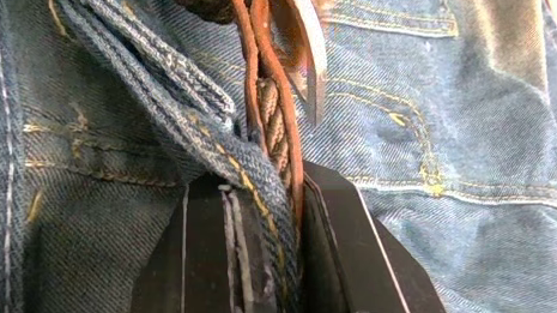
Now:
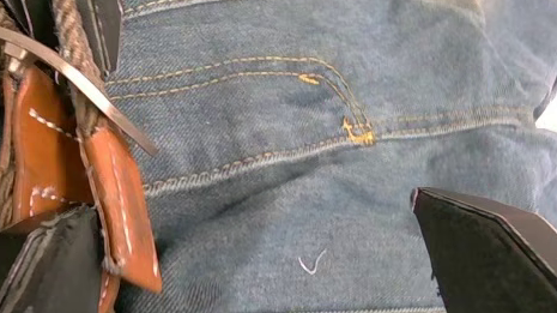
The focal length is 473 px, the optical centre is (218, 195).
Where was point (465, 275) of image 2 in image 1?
on the gripper
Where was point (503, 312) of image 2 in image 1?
on the gripper
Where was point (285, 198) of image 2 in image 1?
hidden
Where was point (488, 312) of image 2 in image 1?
on the gripper
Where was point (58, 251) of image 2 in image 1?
on the gripper
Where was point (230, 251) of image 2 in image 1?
out of view
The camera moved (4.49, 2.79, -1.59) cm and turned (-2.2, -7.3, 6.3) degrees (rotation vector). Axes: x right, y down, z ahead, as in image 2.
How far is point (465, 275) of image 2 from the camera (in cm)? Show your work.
Match in image 1: it moves with the camera, so can't triangulate
Depth by eye ≈ 8.4 cm
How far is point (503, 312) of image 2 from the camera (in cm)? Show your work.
Match in image 1: it moves with the camera, so can't triangulate
Depth by eye ≈ 7.3 cm
